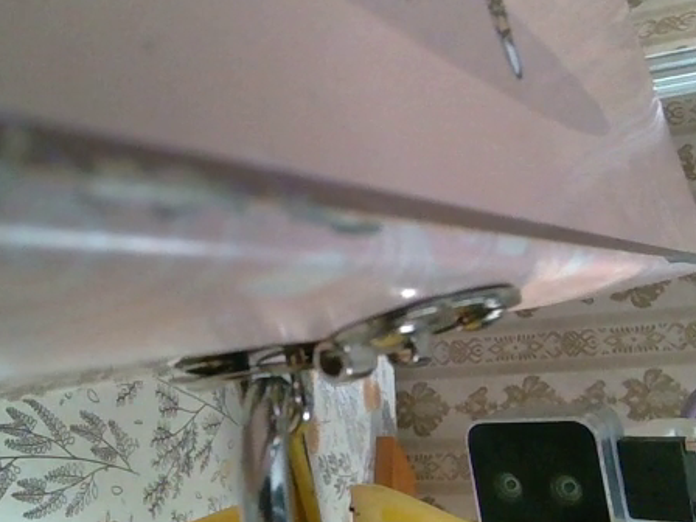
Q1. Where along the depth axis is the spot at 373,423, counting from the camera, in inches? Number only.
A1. 24

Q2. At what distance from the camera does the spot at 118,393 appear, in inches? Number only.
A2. 9

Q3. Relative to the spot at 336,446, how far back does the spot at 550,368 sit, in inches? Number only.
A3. 10

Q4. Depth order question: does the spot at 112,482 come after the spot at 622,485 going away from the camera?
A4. yep

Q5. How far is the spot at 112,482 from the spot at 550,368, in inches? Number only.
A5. 25

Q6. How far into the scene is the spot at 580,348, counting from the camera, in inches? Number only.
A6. 29

